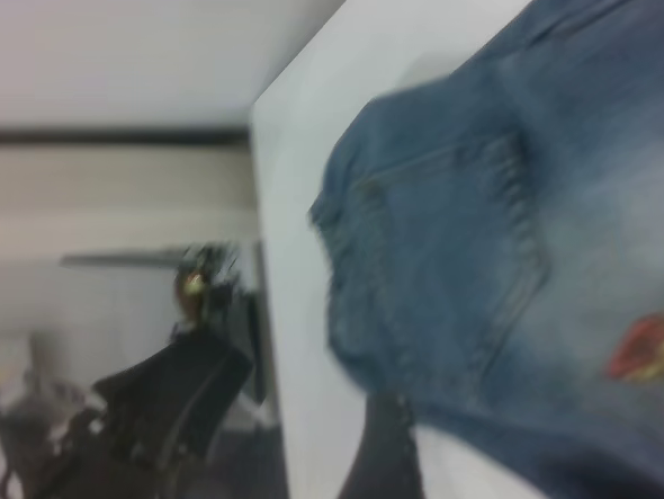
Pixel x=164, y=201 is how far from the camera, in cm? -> 103.9 cm
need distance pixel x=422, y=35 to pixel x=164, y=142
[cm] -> 66.7 cm
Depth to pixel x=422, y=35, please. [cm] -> 45.1 cm
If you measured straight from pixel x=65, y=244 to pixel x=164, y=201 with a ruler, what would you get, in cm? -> 15.6 cm
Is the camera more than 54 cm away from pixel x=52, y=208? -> yep
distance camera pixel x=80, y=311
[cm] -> 314.7 cm
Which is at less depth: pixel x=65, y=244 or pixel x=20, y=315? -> pixel x=65, y=244
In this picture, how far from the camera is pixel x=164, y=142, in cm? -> 104.0 cm
